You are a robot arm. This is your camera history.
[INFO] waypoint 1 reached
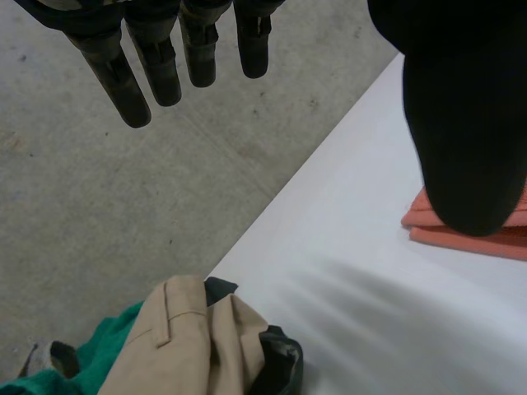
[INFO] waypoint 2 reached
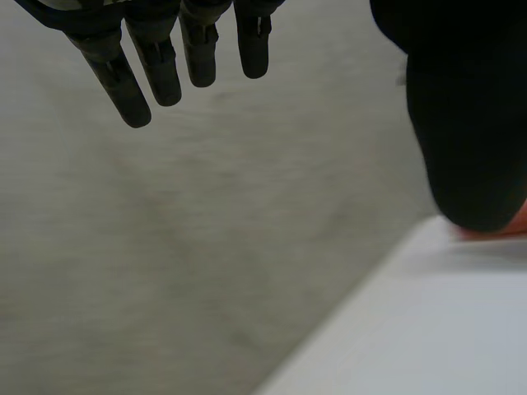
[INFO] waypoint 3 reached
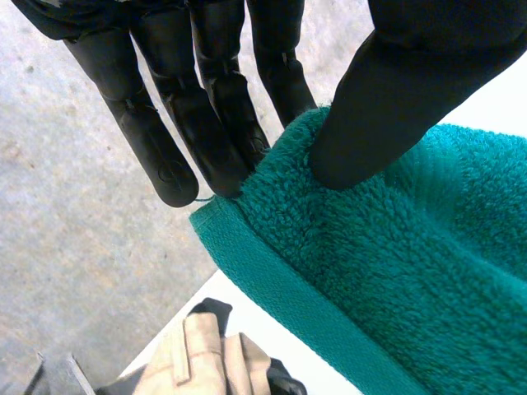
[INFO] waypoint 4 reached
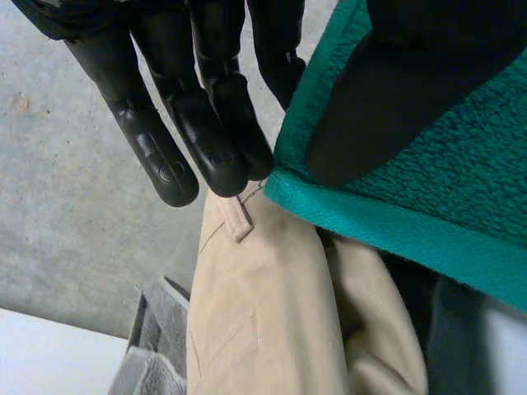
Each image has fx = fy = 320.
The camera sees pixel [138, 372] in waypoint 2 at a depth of 56.0 cm.
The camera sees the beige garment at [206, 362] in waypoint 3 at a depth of 26.6 cm.
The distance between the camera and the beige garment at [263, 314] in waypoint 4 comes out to 12.6 cm.
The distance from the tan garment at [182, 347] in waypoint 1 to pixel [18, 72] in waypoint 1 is 56.3 cm.
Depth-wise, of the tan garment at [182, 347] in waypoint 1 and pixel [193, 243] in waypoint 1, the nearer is the tan garment at [182, 347] in waypoint 1.
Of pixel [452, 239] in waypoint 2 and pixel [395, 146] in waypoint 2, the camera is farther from pixel [395, 146] in waypoint 2.
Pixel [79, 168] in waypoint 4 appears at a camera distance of 51.0 cm.
